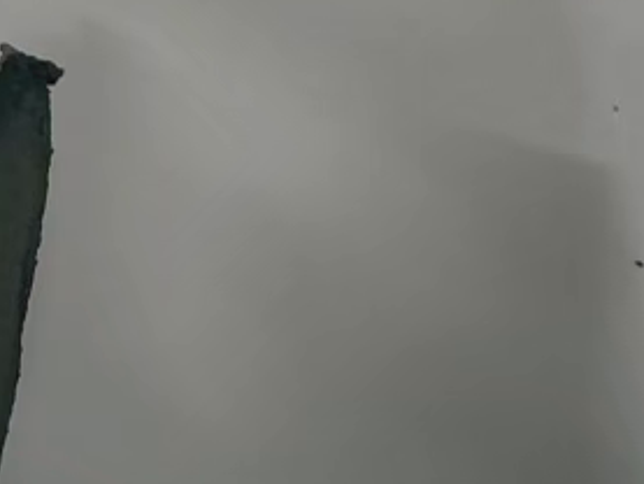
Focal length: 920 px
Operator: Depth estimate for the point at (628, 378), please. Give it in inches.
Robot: That's 3.8 in.
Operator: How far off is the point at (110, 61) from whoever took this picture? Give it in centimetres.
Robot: About 11.2 cm.
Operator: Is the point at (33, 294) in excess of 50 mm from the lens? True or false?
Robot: True
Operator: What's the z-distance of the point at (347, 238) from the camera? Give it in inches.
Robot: Somewhere near 4.2 in.
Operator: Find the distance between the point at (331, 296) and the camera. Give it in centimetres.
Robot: 10.5 cm, roughly.
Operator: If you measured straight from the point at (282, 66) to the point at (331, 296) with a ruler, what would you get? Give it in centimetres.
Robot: The distance is about 2.9 cm.
